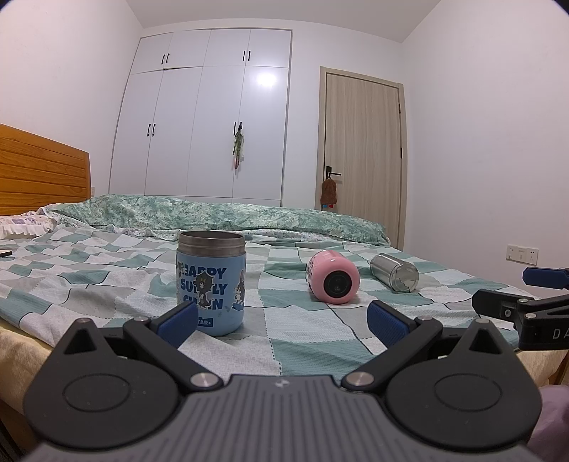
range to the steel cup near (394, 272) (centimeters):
48.8
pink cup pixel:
(333, 277)
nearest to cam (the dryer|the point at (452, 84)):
dryer not visible
